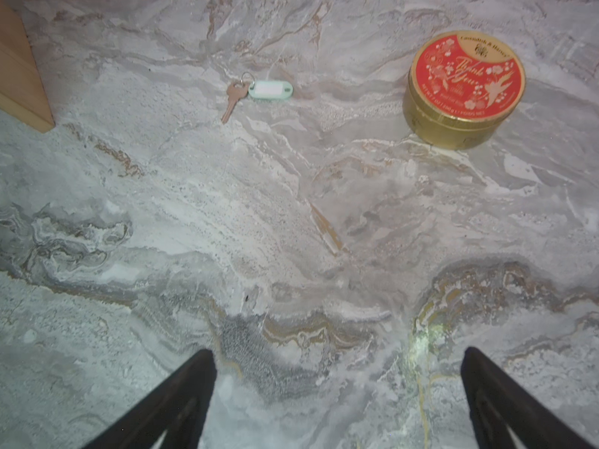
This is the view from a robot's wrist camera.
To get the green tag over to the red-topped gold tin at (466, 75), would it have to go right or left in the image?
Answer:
right
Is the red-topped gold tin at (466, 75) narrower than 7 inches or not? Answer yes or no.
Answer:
yes
